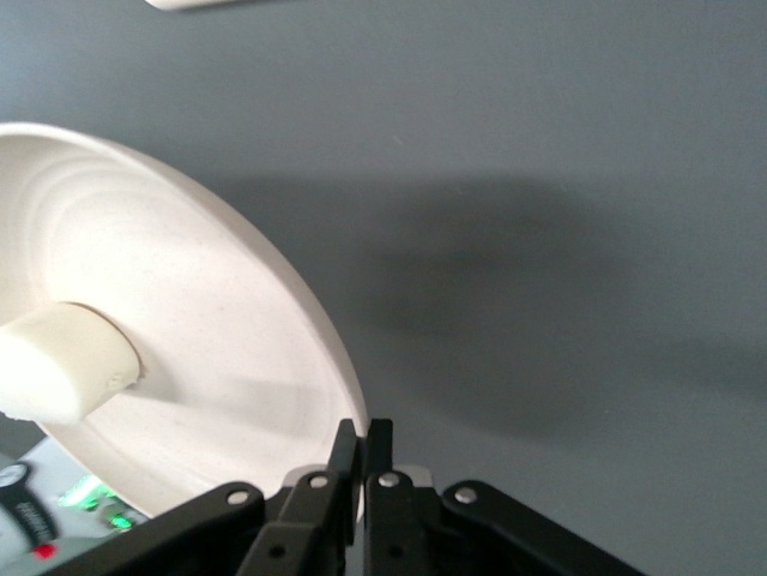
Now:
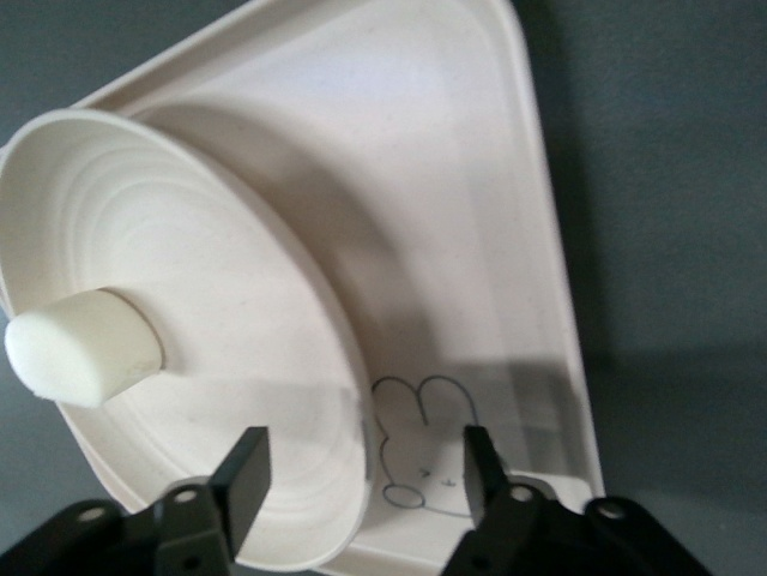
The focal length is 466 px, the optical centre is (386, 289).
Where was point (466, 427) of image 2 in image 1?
on the gripper
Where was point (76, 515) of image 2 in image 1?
on the gripper
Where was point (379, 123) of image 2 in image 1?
out of view
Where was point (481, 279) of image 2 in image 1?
out of view
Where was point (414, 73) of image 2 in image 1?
out of view
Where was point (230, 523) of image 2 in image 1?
on the gripper
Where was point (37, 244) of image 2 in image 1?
out of view
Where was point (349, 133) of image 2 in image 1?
out of view
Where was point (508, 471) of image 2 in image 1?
on the gripper
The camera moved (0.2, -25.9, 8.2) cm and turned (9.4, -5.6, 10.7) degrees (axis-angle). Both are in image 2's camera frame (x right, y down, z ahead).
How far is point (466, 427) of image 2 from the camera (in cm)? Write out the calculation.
In image 1: it moves with the camera, so can't triangulate
Depth ≈ 15.0 cm
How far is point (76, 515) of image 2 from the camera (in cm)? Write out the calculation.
In image 1: it moves with the camera, so can't triangulate
Depth ≈ 10.4 cm
